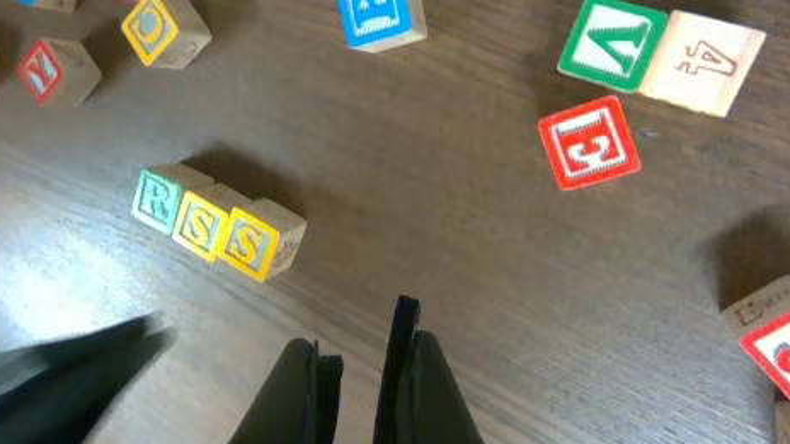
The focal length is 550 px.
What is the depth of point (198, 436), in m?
0.35
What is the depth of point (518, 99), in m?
0.25
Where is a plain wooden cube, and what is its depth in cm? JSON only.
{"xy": [710, 48], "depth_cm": 19.3}
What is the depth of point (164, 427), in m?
0.37
